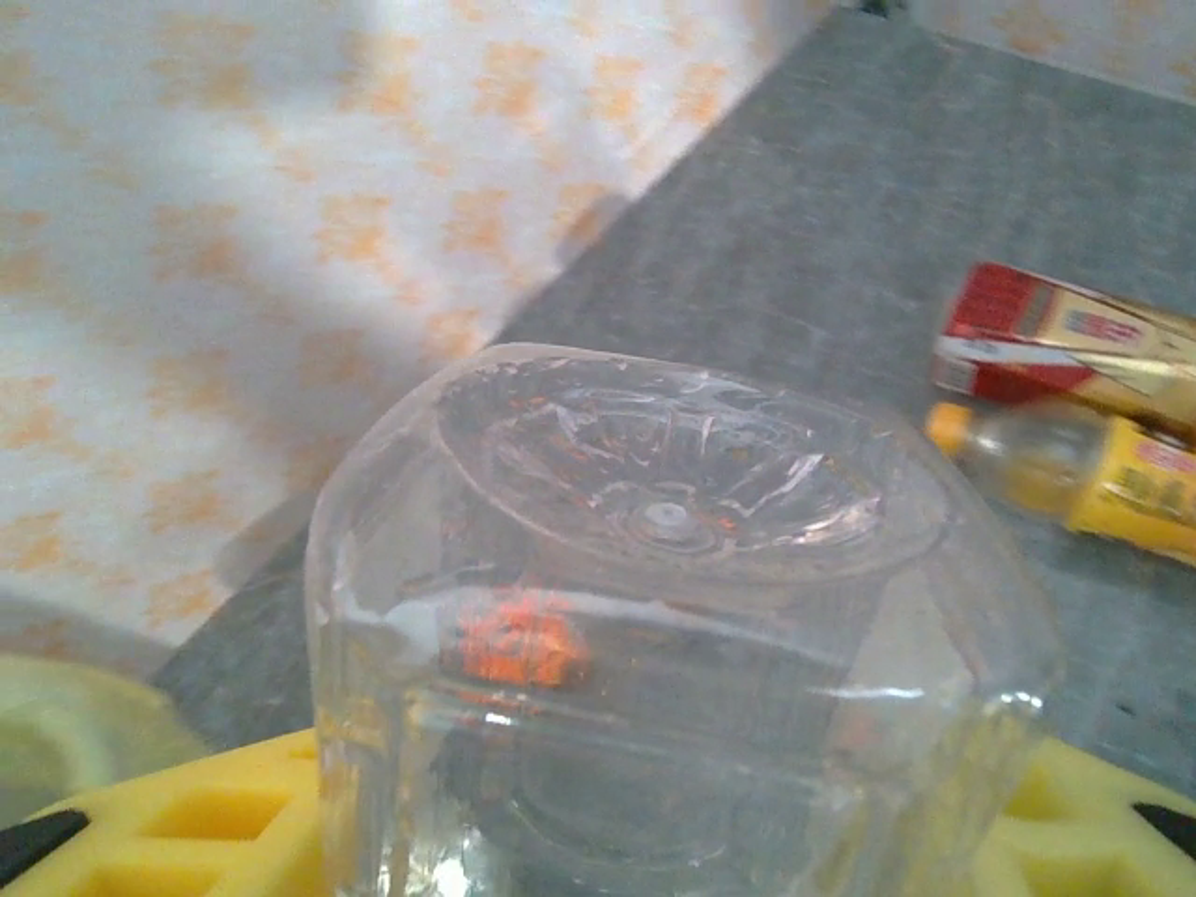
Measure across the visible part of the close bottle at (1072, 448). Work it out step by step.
Real size ≈ 5.8 cm
Endpoints: (1053, 518), (1084, 408)
Apparent size = sqrt((1084 - 1053)^2 + (518 - 408)^2) = 114 px
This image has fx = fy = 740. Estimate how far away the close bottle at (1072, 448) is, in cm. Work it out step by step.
Depth = focal length * real size / apparent size = 740 * 5.8 / 114 = 37.6 cm
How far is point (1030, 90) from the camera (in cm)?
53.0
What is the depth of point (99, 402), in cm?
43.6
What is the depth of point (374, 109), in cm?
44.0
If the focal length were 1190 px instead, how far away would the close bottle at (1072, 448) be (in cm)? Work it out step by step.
Depth = focal length * real size / apparent size = 1190 * 5.8 / 114 = 60.5 cm
